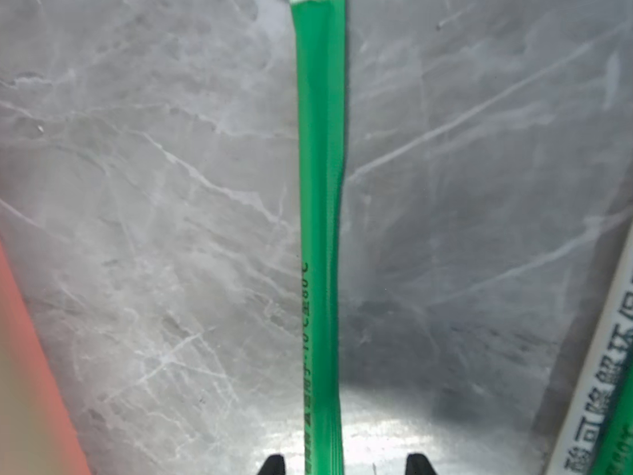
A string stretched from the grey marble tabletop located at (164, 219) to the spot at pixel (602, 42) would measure 4.9 in.
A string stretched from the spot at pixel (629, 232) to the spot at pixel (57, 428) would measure 7.4 in.
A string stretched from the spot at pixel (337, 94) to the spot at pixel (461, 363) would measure 2.9 in.
